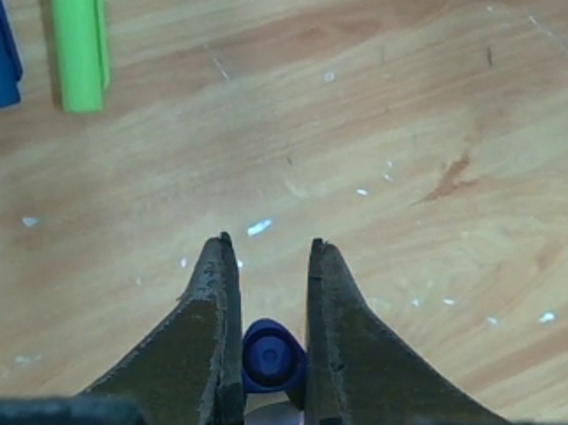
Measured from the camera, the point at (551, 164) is 29 cm away.
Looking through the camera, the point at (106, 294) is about 23 cm away.
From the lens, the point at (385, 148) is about 26 cm away.
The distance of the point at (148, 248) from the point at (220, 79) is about 6 cm.
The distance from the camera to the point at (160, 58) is 23 cm.
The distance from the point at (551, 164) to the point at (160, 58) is 15 cm.
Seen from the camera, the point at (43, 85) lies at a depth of 21 cm.
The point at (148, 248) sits 23 cm from the camera.
